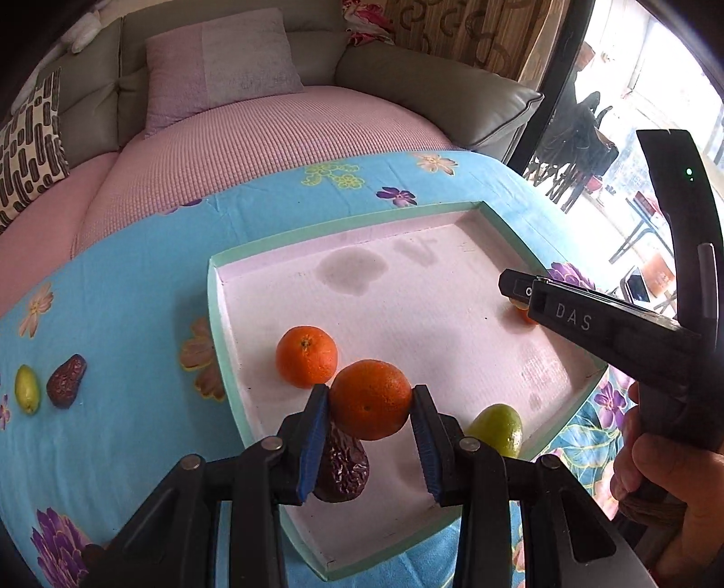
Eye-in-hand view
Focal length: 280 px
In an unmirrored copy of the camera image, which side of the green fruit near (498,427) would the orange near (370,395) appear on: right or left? Left
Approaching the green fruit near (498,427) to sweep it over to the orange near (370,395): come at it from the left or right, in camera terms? Right
